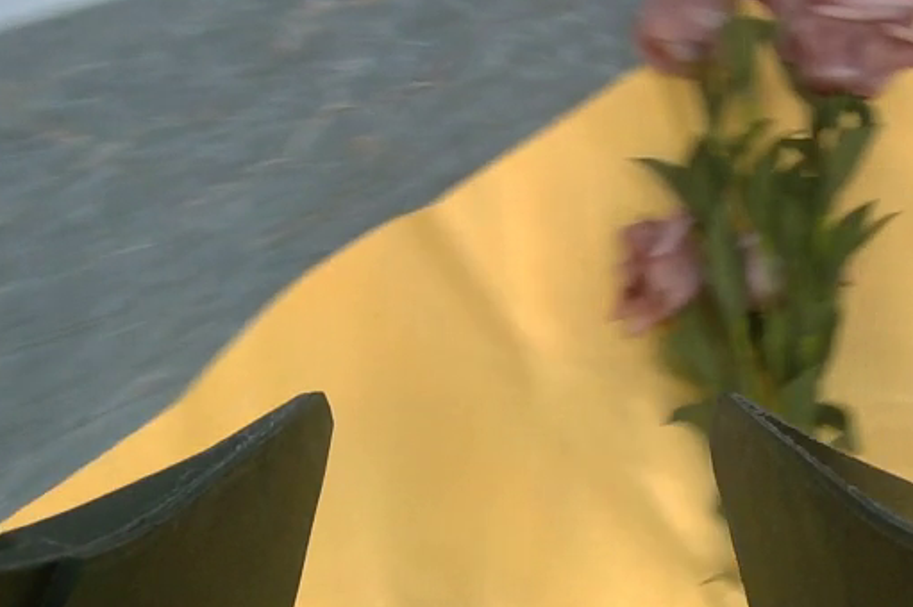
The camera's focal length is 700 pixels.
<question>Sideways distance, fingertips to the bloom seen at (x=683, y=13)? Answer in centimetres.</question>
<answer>The side-to-side move that centers the gripper on the bloom seen at (x=683, y=13) is 6.9 centimeters to the right.</answer>
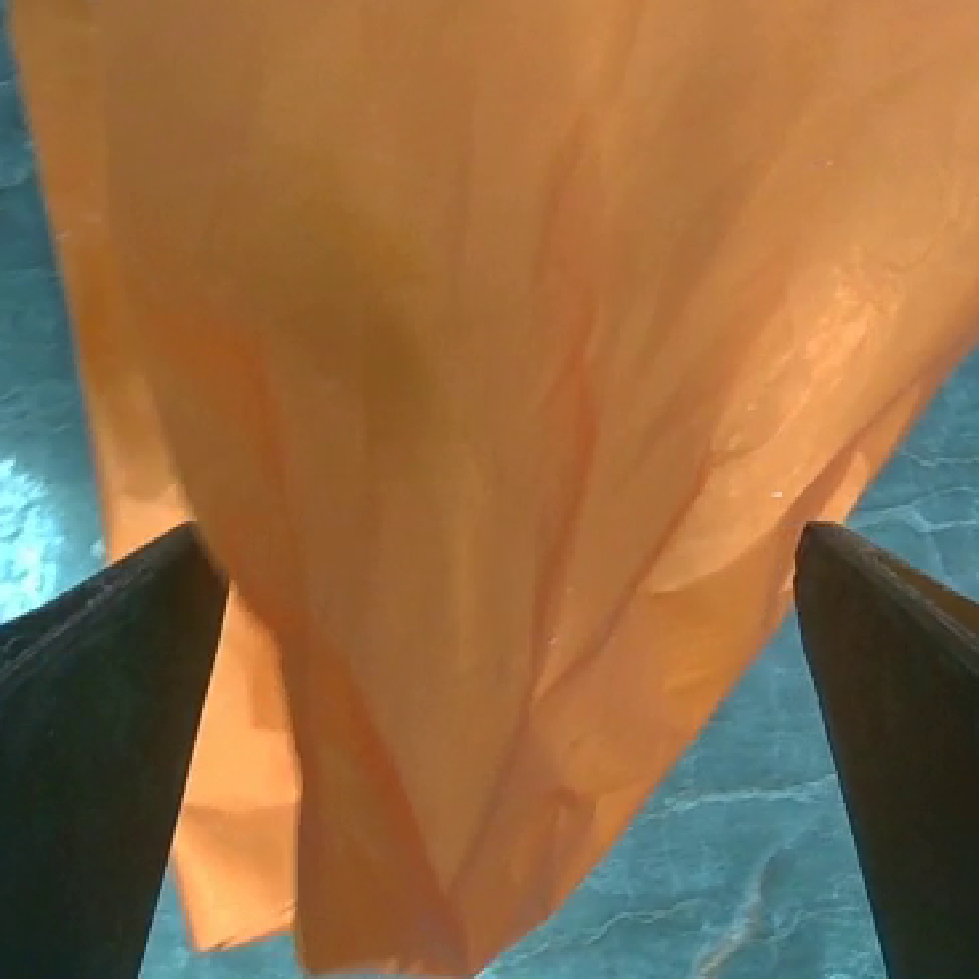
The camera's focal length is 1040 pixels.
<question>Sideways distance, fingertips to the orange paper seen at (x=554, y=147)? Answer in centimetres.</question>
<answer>The side-to-side move that centers the gripper on the orange paper seen at (x=554, y=147) is 1.1 centimeters to the right.</answer>
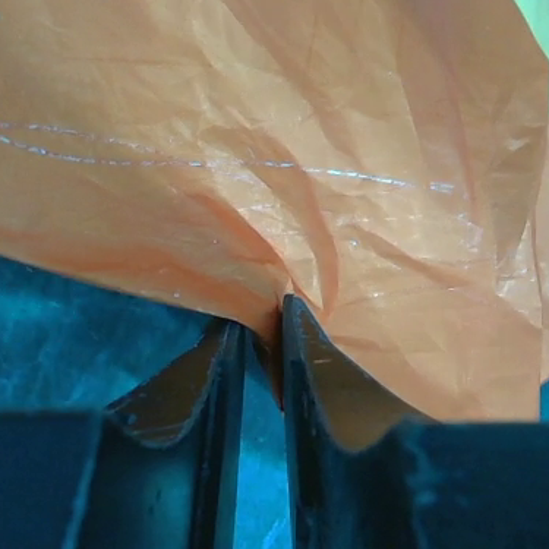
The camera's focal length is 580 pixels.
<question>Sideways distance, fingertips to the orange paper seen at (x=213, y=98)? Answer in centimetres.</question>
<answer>The side-to-side move that centers the gripper on the orange paper seen at (x=213, y=98) is 1.6 centimeters to the left.</answer>
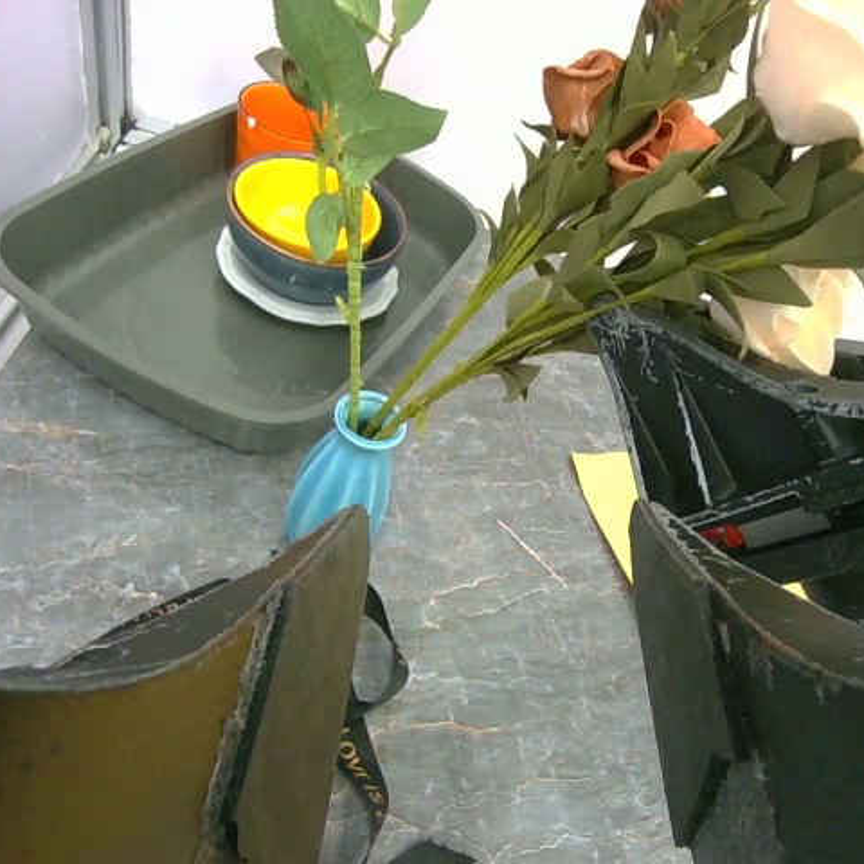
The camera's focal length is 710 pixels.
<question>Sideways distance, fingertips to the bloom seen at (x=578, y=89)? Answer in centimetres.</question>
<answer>The side-to-side move that centers the gripper on the bloom seen at (x=578, y=89) is 3.3 centimeters to the right.</answer>
